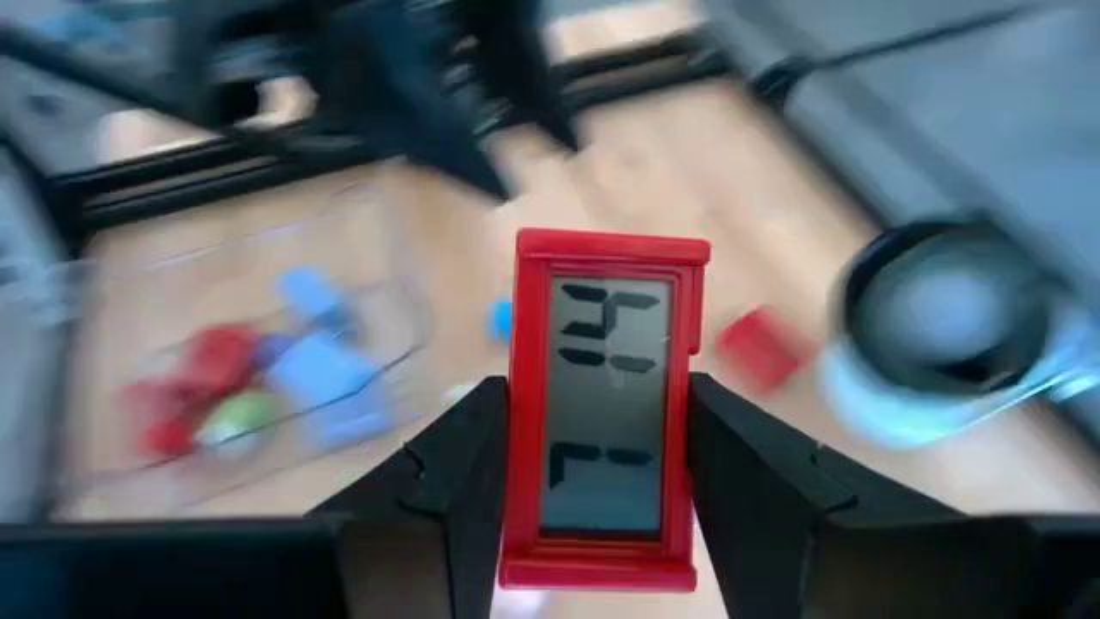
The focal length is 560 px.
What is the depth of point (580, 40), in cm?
71.6
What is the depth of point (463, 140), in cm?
19.8
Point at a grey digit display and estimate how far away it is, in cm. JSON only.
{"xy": [605, 413], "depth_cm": 9.8}
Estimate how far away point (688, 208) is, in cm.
56.2
